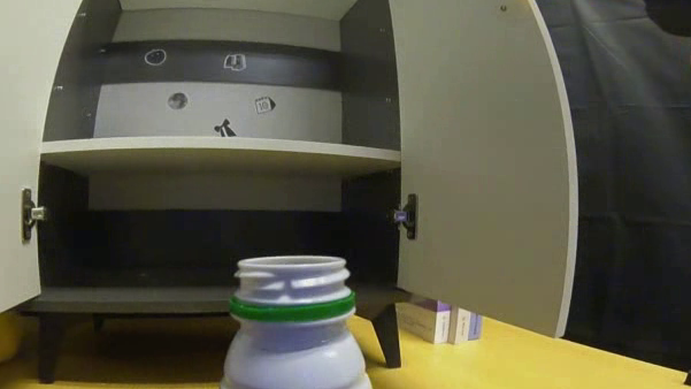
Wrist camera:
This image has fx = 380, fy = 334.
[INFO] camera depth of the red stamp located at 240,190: No red stamp visible.
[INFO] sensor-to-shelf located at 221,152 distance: 427 mm.
